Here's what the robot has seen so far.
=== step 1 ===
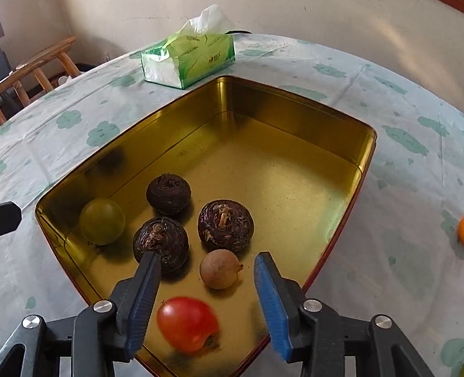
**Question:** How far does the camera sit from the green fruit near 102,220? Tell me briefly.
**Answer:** Looks like 16.1 cm.

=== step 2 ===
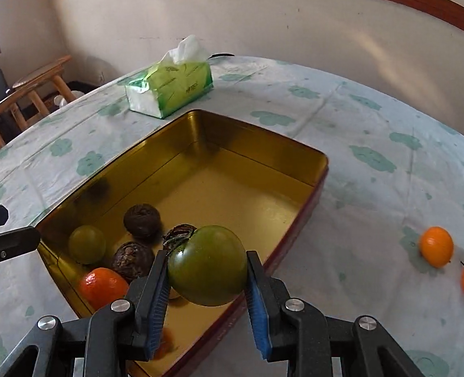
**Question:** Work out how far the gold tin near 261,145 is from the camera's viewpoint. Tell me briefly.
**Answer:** Roughly 26.9 cm from the viewpoint.

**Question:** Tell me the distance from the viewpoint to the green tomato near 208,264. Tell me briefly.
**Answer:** Depth: 9.4 cm.

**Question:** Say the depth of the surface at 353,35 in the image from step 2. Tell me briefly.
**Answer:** Depth: 55.5 cm.

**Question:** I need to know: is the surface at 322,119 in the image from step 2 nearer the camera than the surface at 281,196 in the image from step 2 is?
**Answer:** No.

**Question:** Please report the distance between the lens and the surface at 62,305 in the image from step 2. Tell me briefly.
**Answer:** 16.9 cm.

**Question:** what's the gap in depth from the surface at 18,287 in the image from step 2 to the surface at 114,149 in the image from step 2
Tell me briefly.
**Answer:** Depth difference is 15.3 cm.

